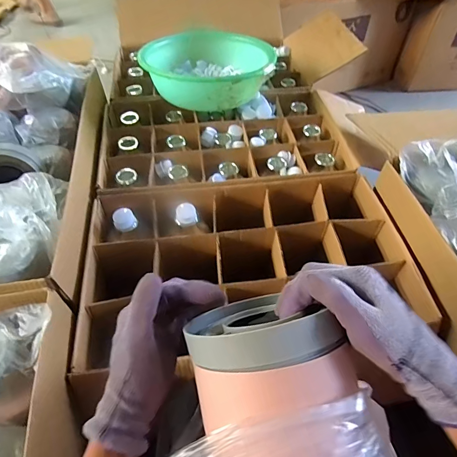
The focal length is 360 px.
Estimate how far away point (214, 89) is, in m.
0.821
